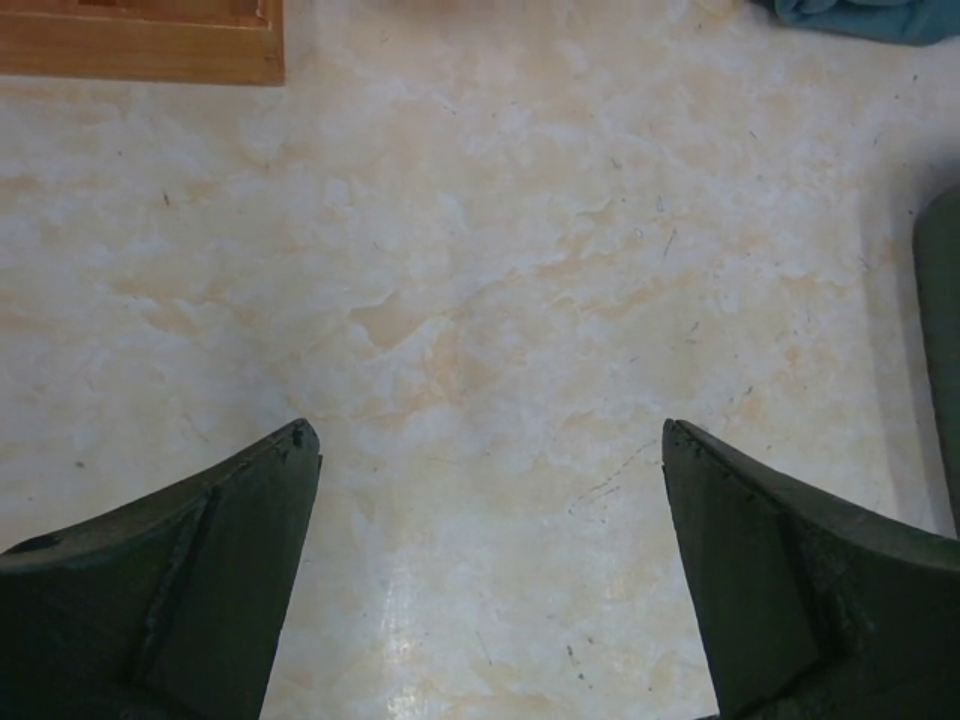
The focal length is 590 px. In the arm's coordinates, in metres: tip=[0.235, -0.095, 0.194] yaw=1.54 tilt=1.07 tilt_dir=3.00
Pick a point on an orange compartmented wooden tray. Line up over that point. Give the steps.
Orange compartmented wooden tray: at (185, 41)
Spot straight below the gripper: (432, 455)
Gap right in the picture ≈ -0.131 m
Gap up in the picture ≈ 0.203 m
Picture right, in the arm's axes = (cos(yaw), sin(yaw)) = (cos(1.54), sin(1.54)) = (0.031, 1.000)
Picture up, in the arm's axes = (-sin(yaw), cos(yaw)) = (-1.000, 0.031)
Move = gap right * picture right + gap up * picture up = -0.131 * (0.031, 1.000) + 0.203 * (-1.000, 0.031) = (-0.207, -0.125) m
Target = tip + move = (0.235, -0.095) + (-0.207, -0.125) = (0.028, -0.220) m
Length of the move = sqrt((-0.207)^2 + (-0.125)^2) = 0.242 m
Lined up to begin with (within 0.02 m)? 0.242 >= 0.02, so no
